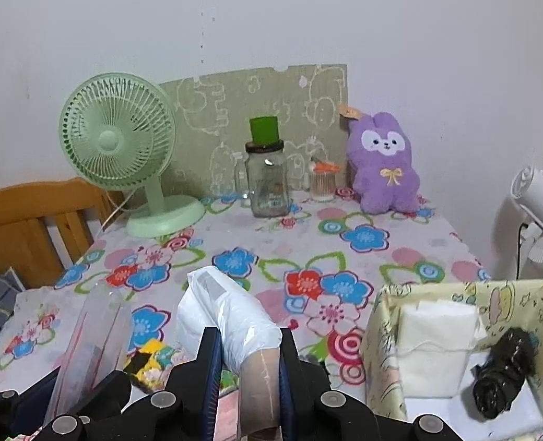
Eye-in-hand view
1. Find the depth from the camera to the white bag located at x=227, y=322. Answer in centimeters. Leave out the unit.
11.3
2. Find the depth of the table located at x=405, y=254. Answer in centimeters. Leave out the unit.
47.0
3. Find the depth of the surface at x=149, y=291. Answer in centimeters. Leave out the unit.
44.2
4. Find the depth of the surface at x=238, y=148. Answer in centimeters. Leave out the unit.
71.4
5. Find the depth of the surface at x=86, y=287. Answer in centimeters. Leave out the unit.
46.0
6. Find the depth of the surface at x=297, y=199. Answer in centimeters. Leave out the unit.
69.9
